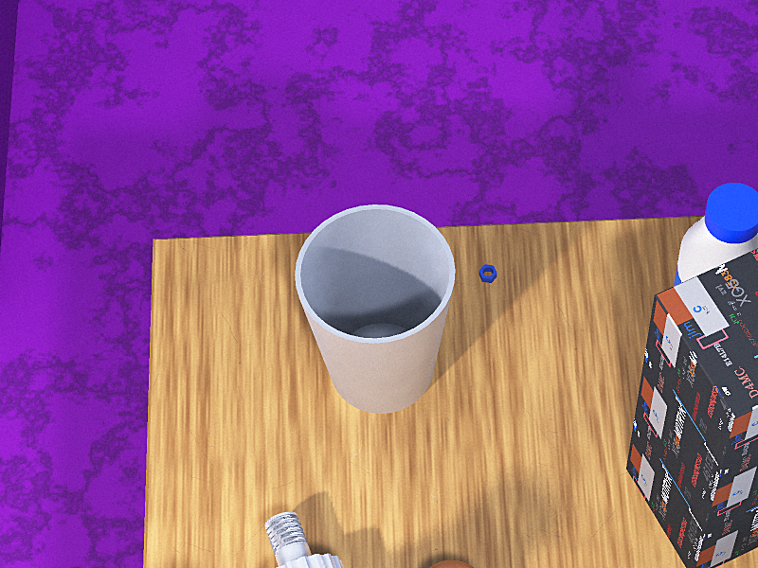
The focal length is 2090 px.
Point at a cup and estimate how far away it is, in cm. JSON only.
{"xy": [377, 296], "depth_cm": 122.0}
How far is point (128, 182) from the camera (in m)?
2.391
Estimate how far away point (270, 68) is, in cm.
246.3
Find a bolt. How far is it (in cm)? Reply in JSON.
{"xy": [295, 544], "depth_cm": 114.1}
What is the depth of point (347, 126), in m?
2.419
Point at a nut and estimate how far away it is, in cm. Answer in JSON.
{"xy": [488, 269], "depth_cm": 125.9}
